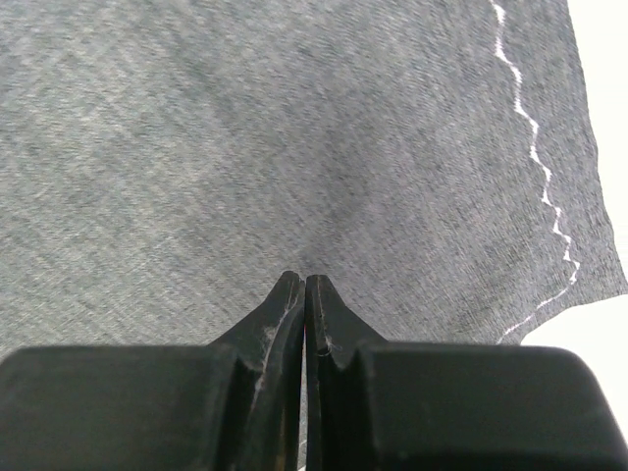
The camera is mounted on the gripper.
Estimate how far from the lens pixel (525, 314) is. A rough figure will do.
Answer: I'd estimate 20 centimeters.
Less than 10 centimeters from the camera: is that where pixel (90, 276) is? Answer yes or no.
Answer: No.
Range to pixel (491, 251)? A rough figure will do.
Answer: Close to 18 centimeters.
